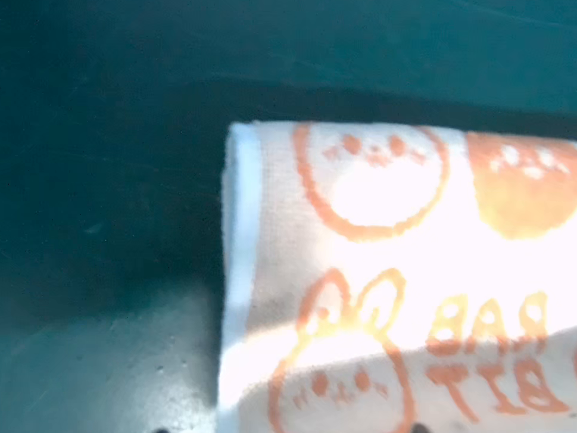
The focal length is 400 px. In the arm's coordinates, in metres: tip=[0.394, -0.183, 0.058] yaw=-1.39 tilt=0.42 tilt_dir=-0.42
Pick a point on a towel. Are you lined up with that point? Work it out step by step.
Towel: at (466, 290)
Going straight down, the gripper lands at: (273, 385)
Error right in the image: about 0.061 m
Error up in the image: about 0.018 m
Image right, in the arm's axes = (cos(yaw), sin(yaw)) = (cos(-1.39), sin(-1.39)) = (0.180, -0.984)
Image up, in the arm's axes = (-sin(yaw), cos(yaw)) = (0.984, 0.180)
Move = error right * image right + error up * image up = 0.061 * (0.180, -0.984) + 0.018 * (0.984, 0.180) = (0.029, -0.057) m
Goal = tip + move = (0.394, -0.183) + (0.029, -0.057) = (0.423, -0.240) m
Length of the move = sqrt(0.029^2 + (-0.057)^2) = 0.064 m
Lined up (within 0.02 m)? 0.064 >= 0.02, so no
